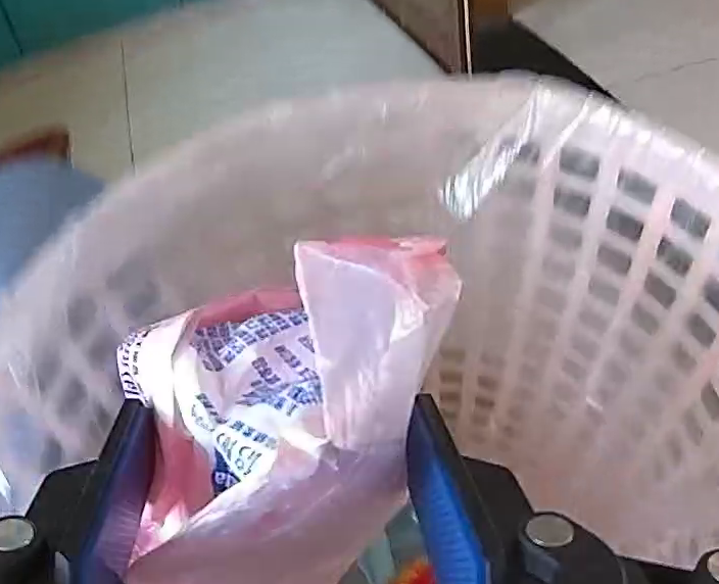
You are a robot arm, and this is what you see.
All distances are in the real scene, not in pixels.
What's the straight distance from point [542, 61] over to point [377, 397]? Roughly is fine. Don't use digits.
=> one thousand one hundred fifty-two millimetres
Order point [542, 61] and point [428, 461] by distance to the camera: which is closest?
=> point [428, 461]
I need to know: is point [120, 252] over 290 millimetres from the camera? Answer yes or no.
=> no
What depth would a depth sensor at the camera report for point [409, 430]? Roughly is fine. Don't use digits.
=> one hundred twelve millimetres
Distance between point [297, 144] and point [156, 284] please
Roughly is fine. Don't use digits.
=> seventy-three millimetres
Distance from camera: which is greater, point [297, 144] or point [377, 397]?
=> point [297, 144]
